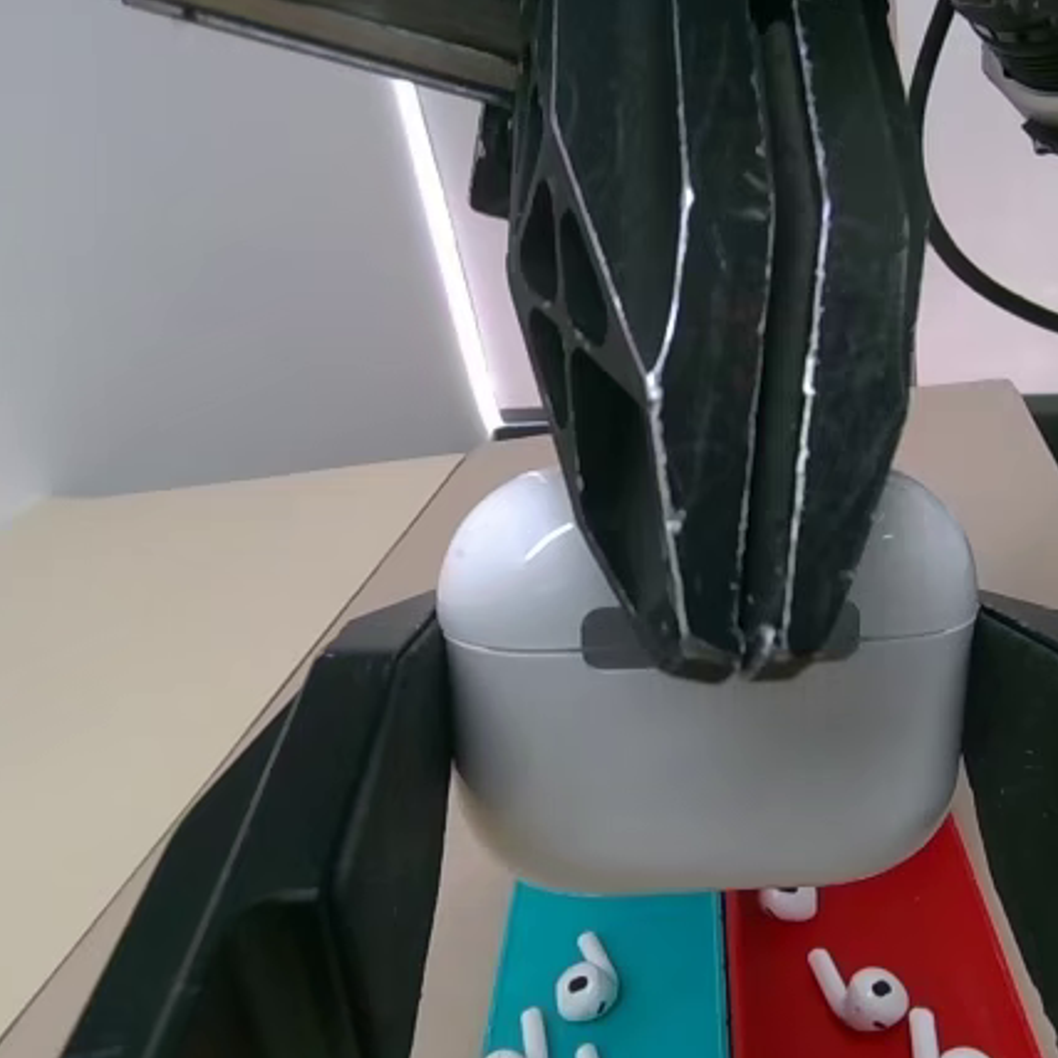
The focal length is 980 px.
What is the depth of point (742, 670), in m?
0.068
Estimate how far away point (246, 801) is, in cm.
6.6
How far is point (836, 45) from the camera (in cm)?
7.2
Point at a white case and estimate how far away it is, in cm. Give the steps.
Pixel: (704, 719)
Opposite edges: (453, 679), (966, 686)
Size in pixels = √((966 − 453)² + (686 − 679)²) = 513 px
True size ≈ 4.8 cm
Depth = focal length × true size ÷ size in pixels = 980 × 4.8 ÷ 513 = 9.2 cm
